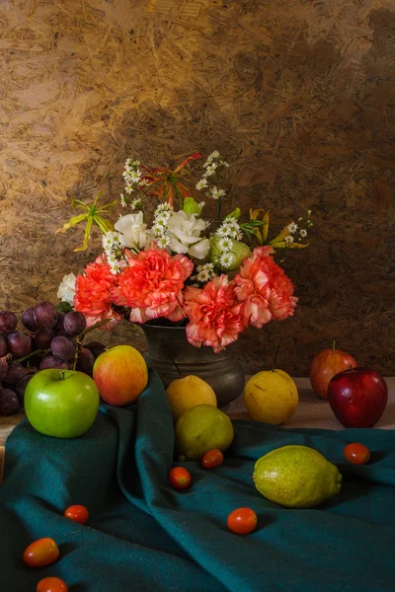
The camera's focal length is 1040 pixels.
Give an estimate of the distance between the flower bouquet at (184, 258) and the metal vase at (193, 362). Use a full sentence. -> The direct distance between the flower bouquet at (184, 258) and the metal vase at (193, 362) works out to 128 millimetres.
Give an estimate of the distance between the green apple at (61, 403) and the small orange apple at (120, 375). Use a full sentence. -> The direct distance between the green apple at (61, 403) and the small orange apple at (120, 375) works out to 122 millimetres.
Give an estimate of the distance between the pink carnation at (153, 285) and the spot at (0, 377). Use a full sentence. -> The direct distance between the pink carnation at (153, 285) and the spot at (0, 377) works out to 196 millimetres.
